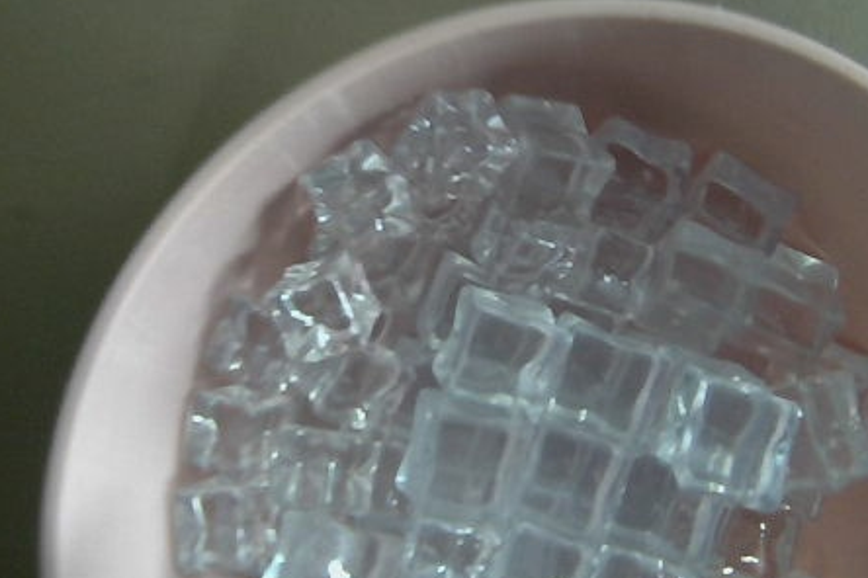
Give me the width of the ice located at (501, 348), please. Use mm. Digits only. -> 24
